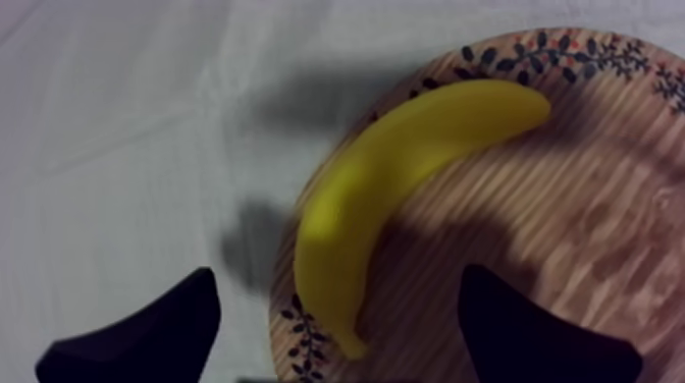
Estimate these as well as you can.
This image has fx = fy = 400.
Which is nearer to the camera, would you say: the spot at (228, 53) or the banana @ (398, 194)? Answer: banana @ (398, 194)
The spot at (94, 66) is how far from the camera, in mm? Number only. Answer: 253
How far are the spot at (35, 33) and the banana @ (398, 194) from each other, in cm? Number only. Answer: 40.4
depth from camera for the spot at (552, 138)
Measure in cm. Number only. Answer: 16.3
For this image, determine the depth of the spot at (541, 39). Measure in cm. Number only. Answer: 15.6
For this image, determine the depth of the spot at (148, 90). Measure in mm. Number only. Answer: 235
